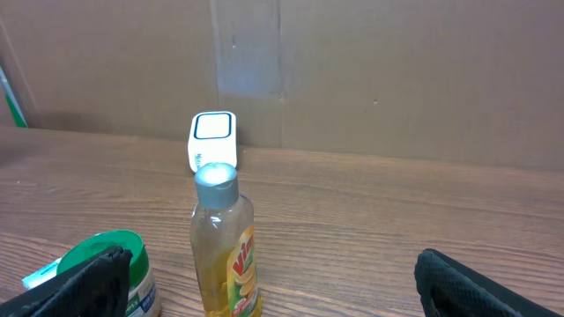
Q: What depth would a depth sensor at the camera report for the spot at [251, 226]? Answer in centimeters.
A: 22.9 centimeters
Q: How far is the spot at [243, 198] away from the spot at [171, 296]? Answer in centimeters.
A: 16.2 centimeters
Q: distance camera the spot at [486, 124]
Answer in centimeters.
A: 52.2 centimeters
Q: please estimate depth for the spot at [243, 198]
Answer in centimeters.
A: 22.8 centimeters
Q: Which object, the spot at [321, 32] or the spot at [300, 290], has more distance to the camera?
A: the spot at [321, 32]
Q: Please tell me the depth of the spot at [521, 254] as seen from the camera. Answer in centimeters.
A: 34.5 centimeters
